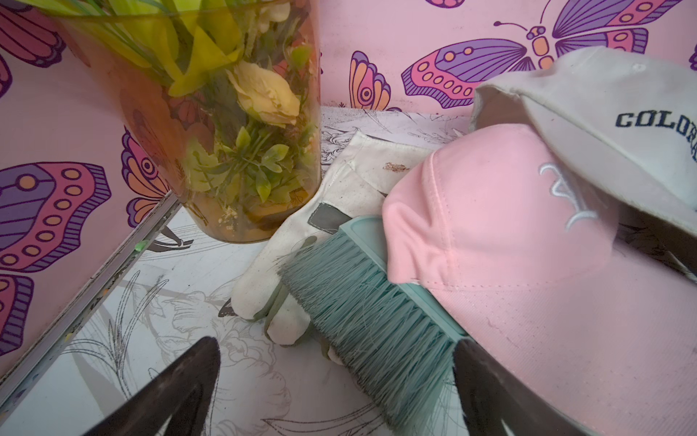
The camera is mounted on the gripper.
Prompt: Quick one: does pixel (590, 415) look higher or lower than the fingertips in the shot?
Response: lower

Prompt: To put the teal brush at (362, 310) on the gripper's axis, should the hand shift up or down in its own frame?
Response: down

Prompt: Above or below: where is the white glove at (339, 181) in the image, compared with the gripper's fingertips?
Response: above

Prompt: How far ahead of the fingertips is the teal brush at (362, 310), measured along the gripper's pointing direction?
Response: 5.7 cm

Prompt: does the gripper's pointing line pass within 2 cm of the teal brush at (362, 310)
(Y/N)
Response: N

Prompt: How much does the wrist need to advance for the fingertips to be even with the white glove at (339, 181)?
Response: 18.9 cm

